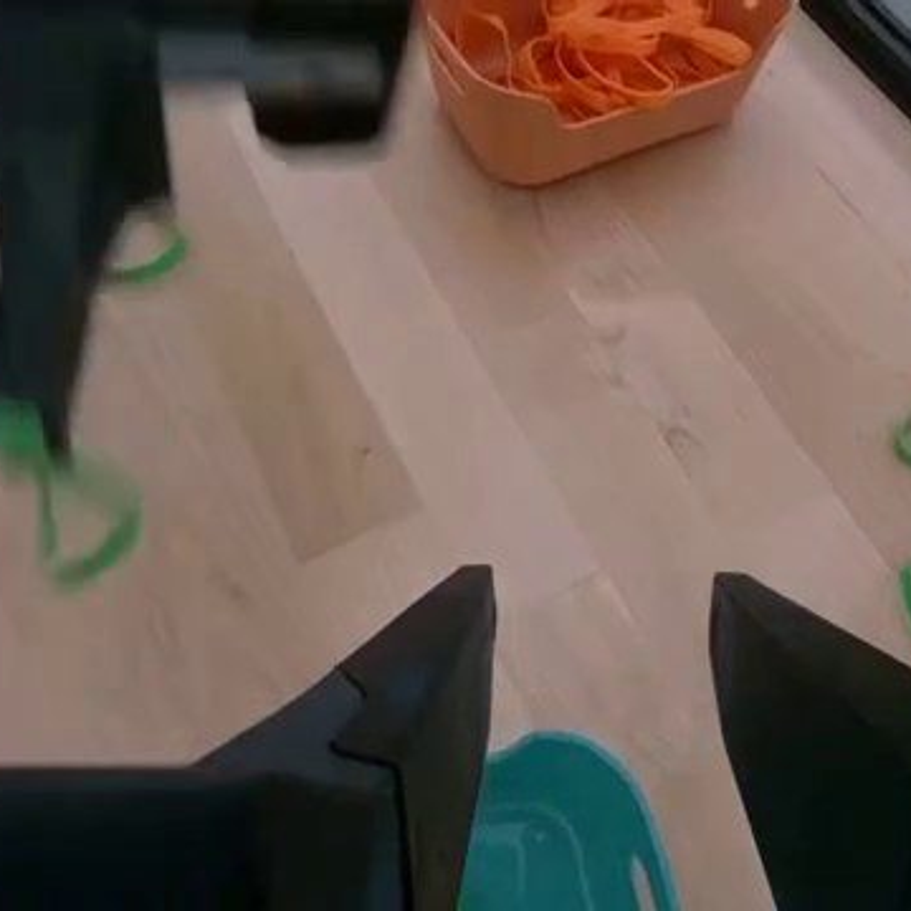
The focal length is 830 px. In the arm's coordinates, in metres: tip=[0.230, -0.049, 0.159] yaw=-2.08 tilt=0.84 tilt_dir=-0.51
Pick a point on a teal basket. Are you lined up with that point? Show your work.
Teal basket: at (565, 851)
Where the gripper would land if lowered straight down: (576, 734)
Gap right in the image ≈ -0.001 m
Gap up in the image ≈ -0.026 m
Image right, in the arm's axes = (cos(yaw), sin(yaw)) = (cos(-2.08), sin(-2.08)) = (-0.487, -0.873)
Image up, in the arm's axes = (-sin(yaw), cos(yaw)) = (0.873, -0.487)
Move = gap right × image right + gap up × image up = -0.001 × (-0.487, -0.873) + (-0.026) × (0.873, -0.487) = (-0.022, 0.014) m
Goal = tip + move = (0.230, -0.049) + (-0.022, 0.014) = (0.208, -0.035) m
Length of the move = √((-0.022)² + 0.014²) = 0.026 m
Lined up (within 0.02 m)? 0.026 ≥ 0.02, so no
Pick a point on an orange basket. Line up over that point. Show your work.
Orange basket: at (532, 150)
Where the gripper would land if lowered straight down: (576, 734)
Gap right in the image ≈ -0.013 m
Gap up in the image ≈ 0.237 m
Image right, in the arm's axes = (cos(yaw), sin(yaw)) = (cos(-2.08), sin(-2.08)) = (-0.487, -0.873)
Image up, in the arm's axes = (-sin(yaw), cos(yaw)) = (0.873, -0.487)
Move = gap right × image right + gap up × image up = -0.013 × (-0.487, -0.873) + 0.237 × (0.873, -0.487) = (0.213, -0.104) m
Goal = tip + move = (0.230, -0.049) + (0.213, -0.104) = (0.443, -0.153) m
Length of the move = √(0.213² + (-0.104)²) = 0.237 m
Lined up before the move (within 0.02 m)? 0.237 ≥ 0.02, so no
